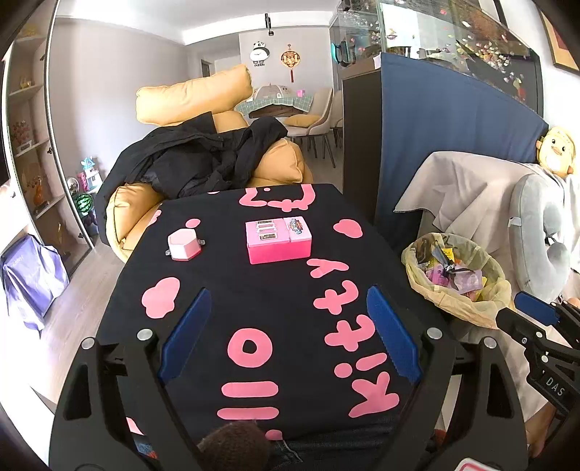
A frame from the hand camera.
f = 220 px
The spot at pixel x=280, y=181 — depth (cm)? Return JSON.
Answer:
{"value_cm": 72.8}
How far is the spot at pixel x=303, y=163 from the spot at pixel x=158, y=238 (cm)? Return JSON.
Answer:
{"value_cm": 50.6}
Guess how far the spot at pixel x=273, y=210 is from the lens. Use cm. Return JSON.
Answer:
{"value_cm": 55.1}
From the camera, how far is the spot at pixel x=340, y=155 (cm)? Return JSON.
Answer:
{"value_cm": 263.9}
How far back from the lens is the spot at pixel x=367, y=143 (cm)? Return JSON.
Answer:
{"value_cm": 65.6}
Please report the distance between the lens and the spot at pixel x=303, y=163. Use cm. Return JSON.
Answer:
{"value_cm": 72.3}
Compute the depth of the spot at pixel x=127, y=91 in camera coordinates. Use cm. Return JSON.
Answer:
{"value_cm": 182.4}
